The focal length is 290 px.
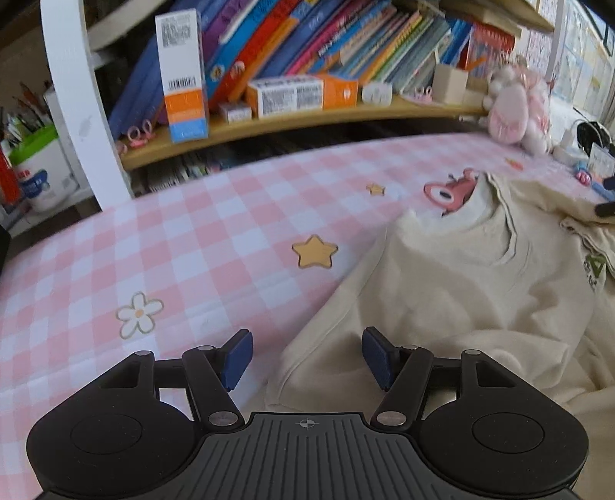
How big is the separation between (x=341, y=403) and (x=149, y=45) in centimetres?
39.1

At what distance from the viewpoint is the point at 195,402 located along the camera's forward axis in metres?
0.065

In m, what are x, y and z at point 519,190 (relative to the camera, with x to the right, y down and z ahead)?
(0.267, -0.093, 0.282)

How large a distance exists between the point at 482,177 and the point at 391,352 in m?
0.296

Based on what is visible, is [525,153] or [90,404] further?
[525,153]

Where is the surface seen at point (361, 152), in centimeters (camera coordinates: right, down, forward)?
(6.6, -14.0, 33.6)

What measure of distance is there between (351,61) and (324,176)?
0.752 feet

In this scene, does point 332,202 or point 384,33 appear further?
point 384,33

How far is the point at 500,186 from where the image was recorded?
0.906 ft

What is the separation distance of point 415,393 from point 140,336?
0.588ft

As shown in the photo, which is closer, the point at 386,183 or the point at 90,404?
the point at 90,404

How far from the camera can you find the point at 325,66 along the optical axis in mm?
340

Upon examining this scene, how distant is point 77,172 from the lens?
263mm

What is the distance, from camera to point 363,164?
0.319 m

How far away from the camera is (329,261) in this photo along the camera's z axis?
21.9 cm

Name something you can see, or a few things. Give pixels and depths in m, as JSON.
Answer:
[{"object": "bookshelf", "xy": [292, 119], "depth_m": 0.316}, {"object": "pink checked cloth", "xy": [153, 246], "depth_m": 0.228}]

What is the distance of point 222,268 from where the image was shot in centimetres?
21.3

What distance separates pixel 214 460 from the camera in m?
0.045
